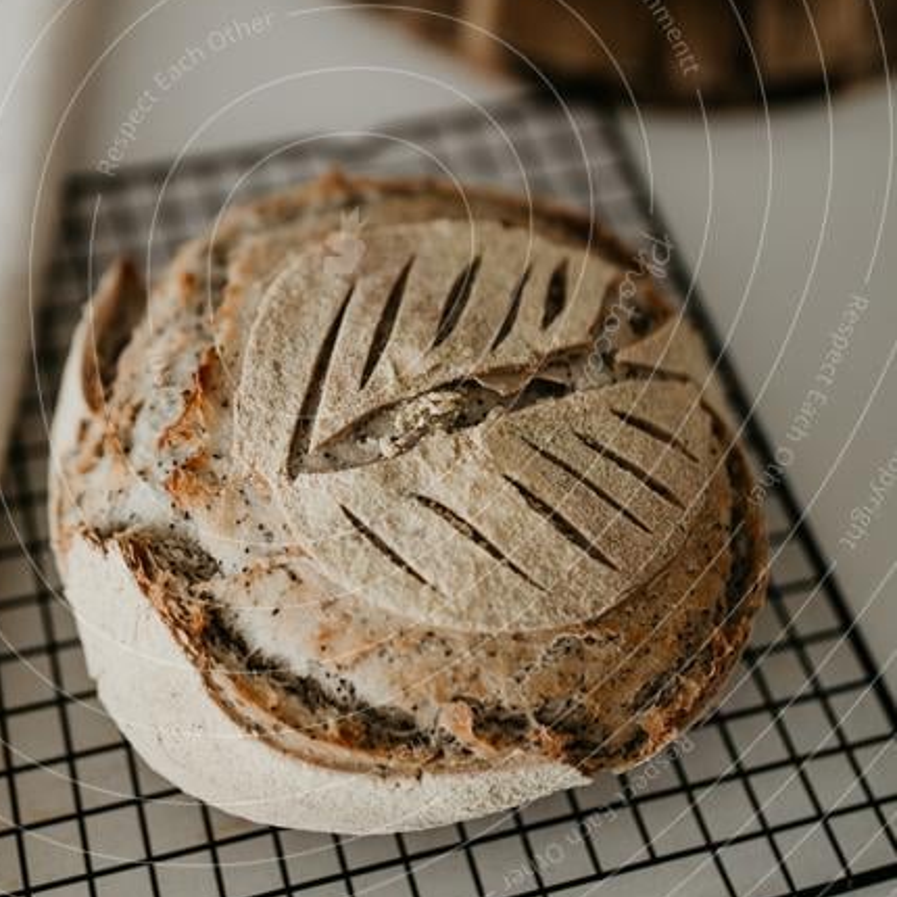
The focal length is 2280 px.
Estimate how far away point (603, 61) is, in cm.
94.5
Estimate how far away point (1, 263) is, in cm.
87.4
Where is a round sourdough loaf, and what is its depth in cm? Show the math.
Pixel: (401, 505)
Endpoints: (57, 474), (764, 549)
Size in pixels = sqrt((764 - 57)^2 + (549 - 474)^2) = 711 px
Actual size: about 22.0 cm
Distance = focal length * actual size / size in pixels = 2280 * 22.0 / 711 = 70.5 cm
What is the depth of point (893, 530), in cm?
83.1
